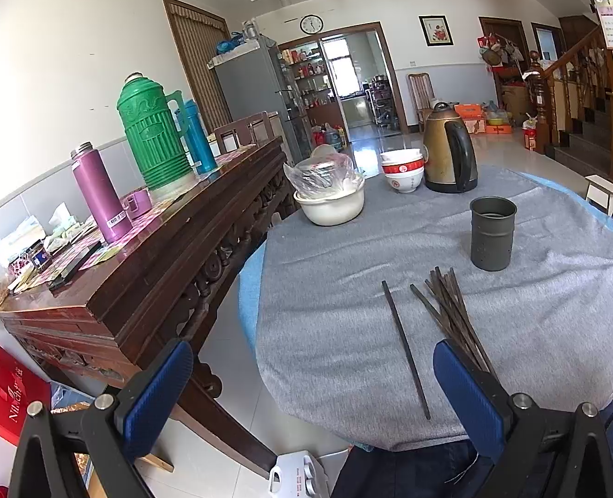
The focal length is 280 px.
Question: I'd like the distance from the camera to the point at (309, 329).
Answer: Approximately 0.414 meters

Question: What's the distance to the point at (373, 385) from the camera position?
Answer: Approximately 0.296 meters

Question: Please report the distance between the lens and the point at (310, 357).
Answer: Approximately 0.366 meters

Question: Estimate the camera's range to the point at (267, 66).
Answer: Approximately 2.552 meters

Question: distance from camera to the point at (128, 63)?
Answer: Approximately 1.409 meters

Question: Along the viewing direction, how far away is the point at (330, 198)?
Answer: Approximately 0.633 meters

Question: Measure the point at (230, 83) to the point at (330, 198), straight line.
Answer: Approximately 2.825 meters

